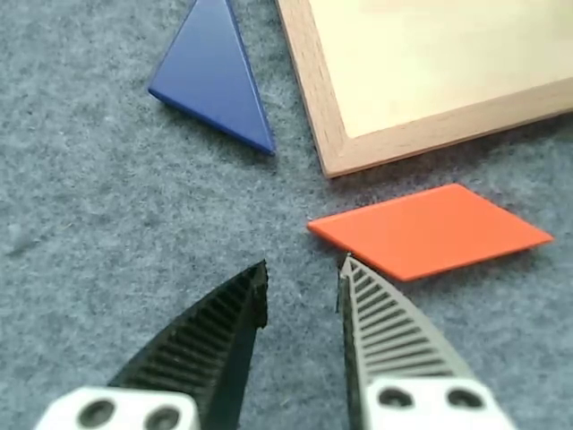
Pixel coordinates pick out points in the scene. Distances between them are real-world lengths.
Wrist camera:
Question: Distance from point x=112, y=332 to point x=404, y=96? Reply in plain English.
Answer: About 124 millimeters apart.

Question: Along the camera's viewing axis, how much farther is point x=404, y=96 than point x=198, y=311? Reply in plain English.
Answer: Close to 33 millimeters.

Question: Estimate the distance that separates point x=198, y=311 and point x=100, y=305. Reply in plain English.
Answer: 53 millimeters

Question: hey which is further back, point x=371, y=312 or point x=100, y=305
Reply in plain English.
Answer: Farther: point x=100, y=305

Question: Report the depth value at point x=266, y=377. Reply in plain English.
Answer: Its depth is about 131 millimeters.

